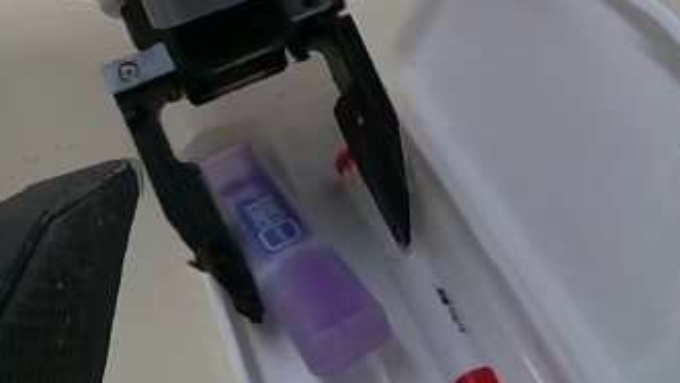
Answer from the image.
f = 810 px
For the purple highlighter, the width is 1 inch.
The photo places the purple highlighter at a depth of 9 inches.
